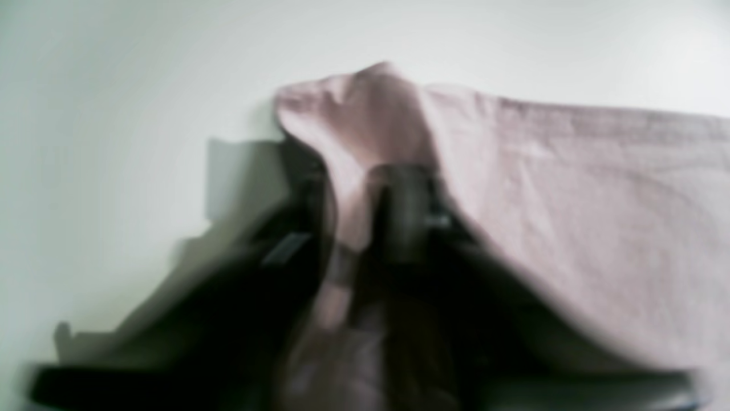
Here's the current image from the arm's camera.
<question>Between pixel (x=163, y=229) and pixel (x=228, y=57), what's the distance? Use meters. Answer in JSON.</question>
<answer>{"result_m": 0.067}</answer>
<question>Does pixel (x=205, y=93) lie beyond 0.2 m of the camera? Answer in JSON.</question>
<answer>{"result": false}</answer>
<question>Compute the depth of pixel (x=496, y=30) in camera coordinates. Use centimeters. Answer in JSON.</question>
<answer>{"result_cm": 12.4}</answer>
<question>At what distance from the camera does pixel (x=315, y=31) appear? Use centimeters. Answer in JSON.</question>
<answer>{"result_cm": 12.0}</answer>
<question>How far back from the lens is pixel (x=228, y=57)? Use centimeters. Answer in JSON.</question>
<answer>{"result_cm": 11.6}</answer>
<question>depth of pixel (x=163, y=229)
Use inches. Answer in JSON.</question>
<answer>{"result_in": 4.2}</answer>
